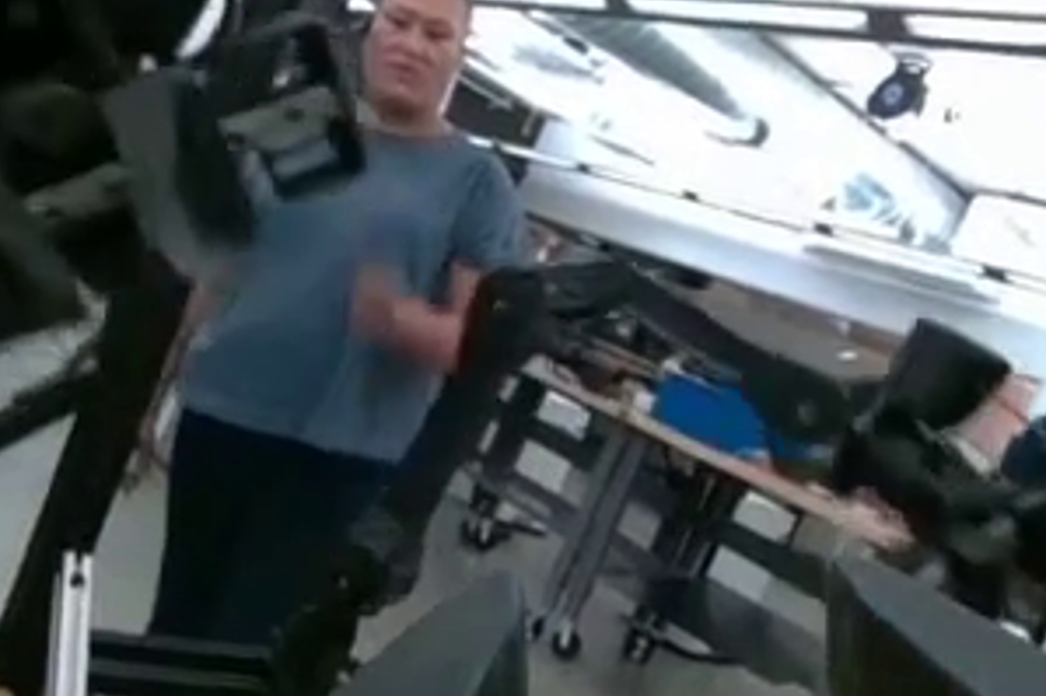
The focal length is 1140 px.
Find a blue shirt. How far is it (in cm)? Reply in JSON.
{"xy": [292, 375], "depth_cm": 147.1}
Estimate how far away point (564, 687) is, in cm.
379.1
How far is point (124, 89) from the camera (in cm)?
33.8
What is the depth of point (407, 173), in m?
1.500
